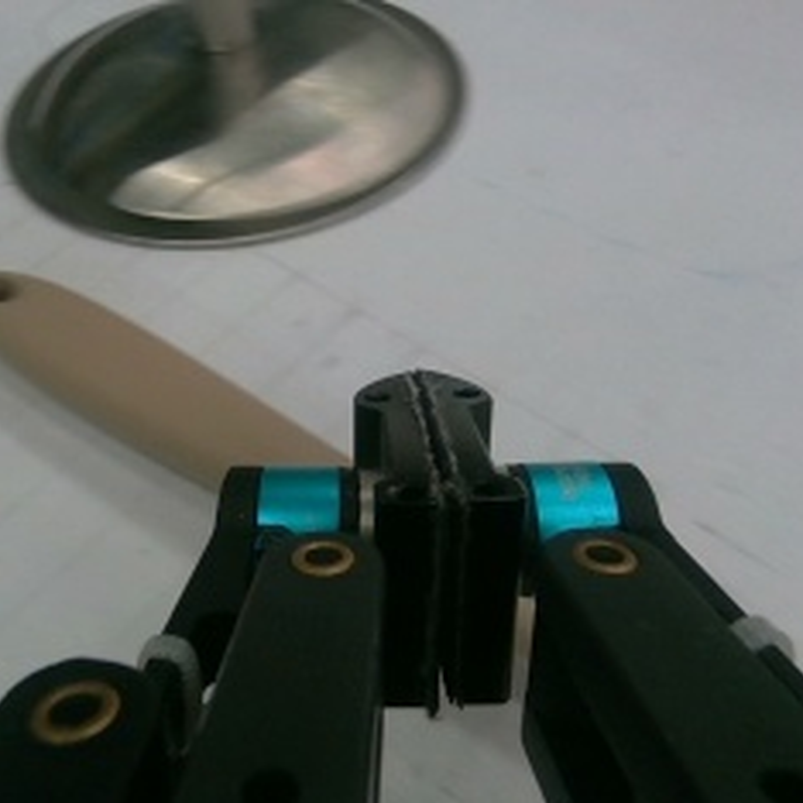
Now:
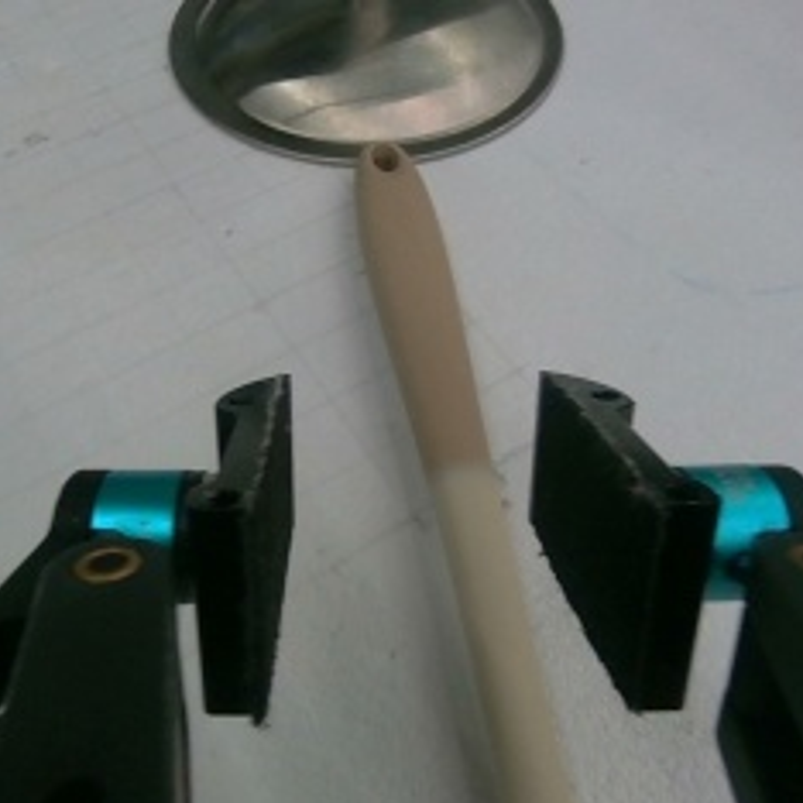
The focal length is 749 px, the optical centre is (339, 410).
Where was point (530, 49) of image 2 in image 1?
[425, 71]
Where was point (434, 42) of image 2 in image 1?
[317, 84]
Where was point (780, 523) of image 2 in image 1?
on the gripper
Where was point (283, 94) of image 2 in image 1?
[161, 178]
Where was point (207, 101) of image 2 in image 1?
[70, 207]
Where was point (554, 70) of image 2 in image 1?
[463, 86]
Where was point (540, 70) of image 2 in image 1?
[448, 89]
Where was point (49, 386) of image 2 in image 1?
out of view
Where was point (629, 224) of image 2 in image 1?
[619, 227]
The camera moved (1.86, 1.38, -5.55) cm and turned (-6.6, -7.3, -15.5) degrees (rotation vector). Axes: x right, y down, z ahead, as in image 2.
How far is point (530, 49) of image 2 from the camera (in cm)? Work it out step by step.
Same point in image 1: (425, 71)
Lens distortion: small
With the camera's turn undone = (425, 71) rotated by (6.6, 7.3, 15.5) degrees = (640, 2)
Parallax in x = 640 − 530 = 110 px
Pixels from centre = 640 − 339 = 301 px
Depth = (focal length × move right − pixels from centre × move ahead) ÷ parallax = (749 × 1.86 − 301 × (-5.55)) ÷ 110 = (1393.14 − (-1670.55)) ÷ 110 = 3063.69 ÷ 110 = 27.9 cm
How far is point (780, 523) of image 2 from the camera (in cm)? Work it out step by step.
Same point in image 1: it moves with the camera, so can't triangulate
Depth ≈ 7.6 cm
